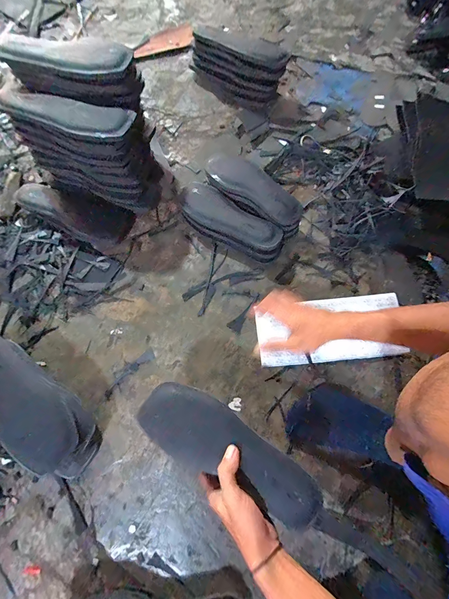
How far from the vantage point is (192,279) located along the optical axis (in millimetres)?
587

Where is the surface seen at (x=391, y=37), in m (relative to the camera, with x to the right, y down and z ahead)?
(0.506, -0.793, 0.847)

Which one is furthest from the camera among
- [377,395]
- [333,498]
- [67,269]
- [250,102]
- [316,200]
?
[250,102]

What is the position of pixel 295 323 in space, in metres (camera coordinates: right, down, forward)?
(0.110, 0.037, 0.433)

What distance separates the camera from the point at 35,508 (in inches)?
18.36

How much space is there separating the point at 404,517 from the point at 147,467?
0.430 m

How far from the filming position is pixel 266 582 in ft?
0.979

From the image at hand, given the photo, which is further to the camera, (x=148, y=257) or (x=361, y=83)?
(x=361, y=83)

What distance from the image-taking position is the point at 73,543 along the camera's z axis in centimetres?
45.0

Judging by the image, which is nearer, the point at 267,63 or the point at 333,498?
the point at 333,498

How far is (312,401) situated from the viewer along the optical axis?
511mm

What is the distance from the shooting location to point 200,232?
62.0 centimetres

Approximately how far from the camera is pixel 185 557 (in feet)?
1.437

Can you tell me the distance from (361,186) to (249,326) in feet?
1.312

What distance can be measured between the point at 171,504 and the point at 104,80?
2.489 feet

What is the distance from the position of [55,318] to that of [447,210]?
0.834 meters

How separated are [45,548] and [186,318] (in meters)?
0.435

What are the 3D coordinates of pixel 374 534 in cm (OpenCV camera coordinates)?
(23.7, 37.0, 44.0)

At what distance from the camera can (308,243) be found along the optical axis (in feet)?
2.000

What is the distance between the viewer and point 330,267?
59.6 cm

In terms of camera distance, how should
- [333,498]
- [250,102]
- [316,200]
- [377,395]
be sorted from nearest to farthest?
1. [333,498]
2. [377,395]
3. [316,200]
4. [250,102]

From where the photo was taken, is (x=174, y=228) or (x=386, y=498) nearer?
(x=386, y=498)

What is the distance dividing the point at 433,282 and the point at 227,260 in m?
0.432
